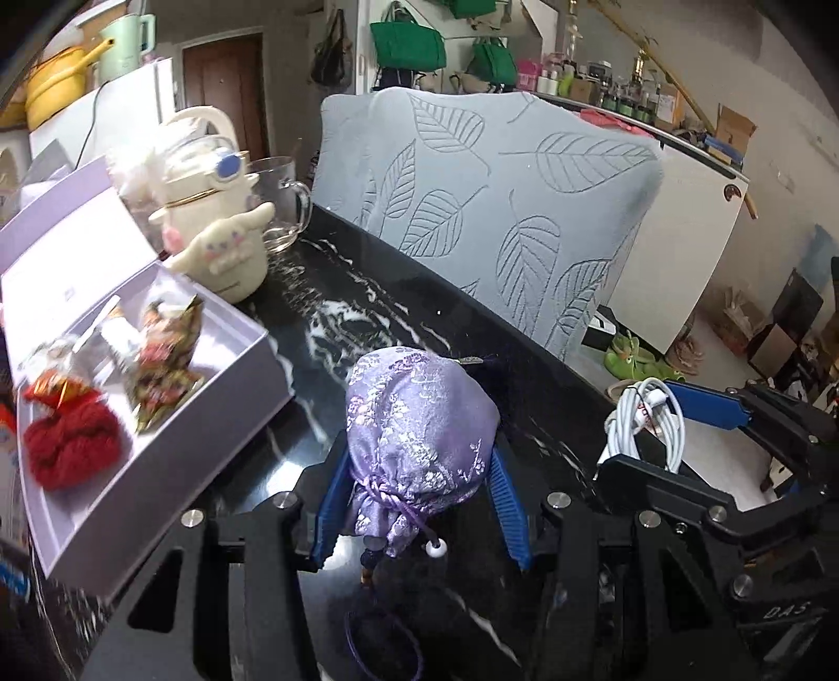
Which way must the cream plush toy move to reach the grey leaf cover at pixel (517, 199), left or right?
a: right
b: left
a

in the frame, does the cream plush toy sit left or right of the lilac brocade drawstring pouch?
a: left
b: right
a

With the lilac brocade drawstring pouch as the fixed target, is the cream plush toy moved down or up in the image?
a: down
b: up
a

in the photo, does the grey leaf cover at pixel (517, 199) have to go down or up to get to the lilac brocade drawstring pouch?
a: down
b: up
a

